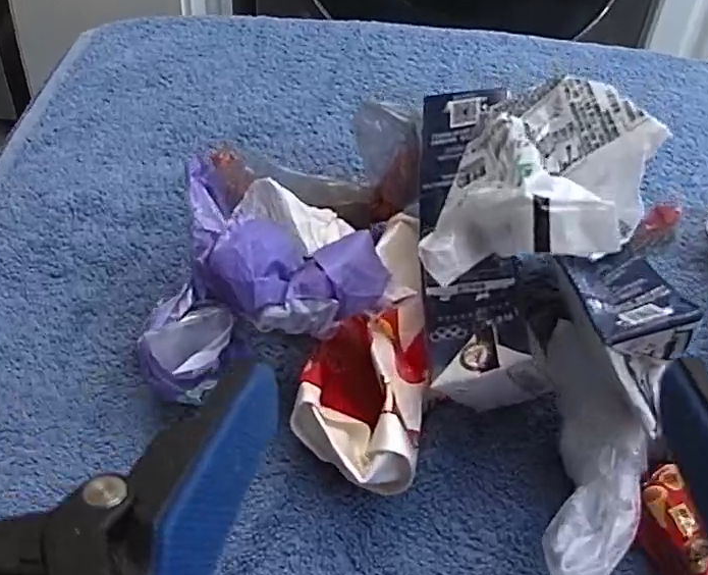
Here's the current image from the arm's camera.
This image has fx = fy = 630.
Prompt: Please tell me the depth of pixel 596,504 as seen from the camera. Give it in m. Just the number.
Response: 0.200

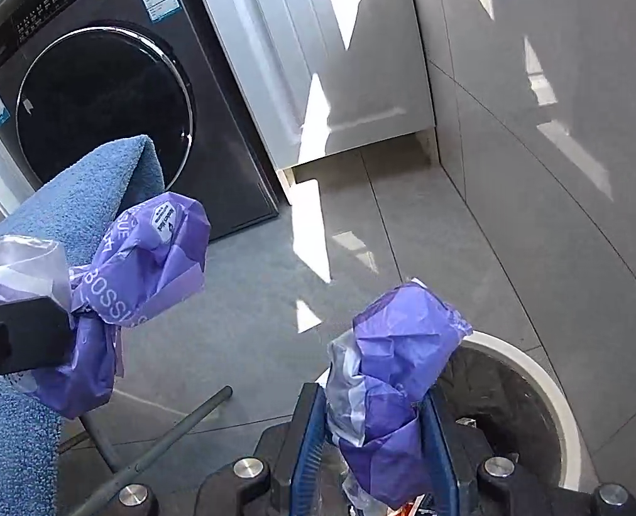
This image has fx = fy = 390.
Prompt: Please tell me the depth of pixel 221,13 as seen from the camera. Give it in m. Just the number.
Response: 0.663

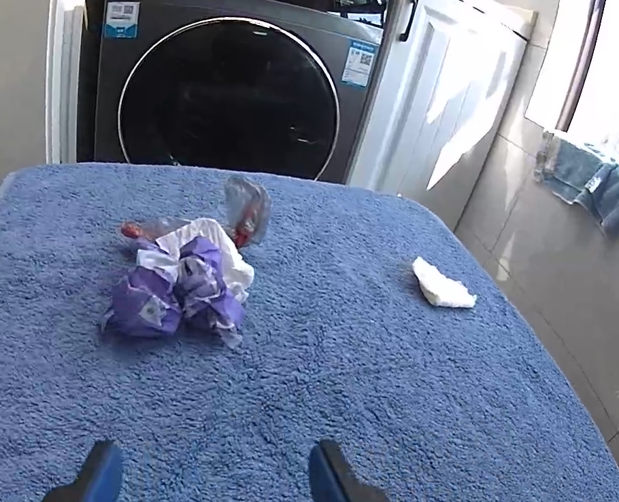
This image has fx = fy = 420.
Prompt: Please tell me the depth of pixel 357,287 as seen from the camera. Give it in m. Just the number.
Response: 0.385

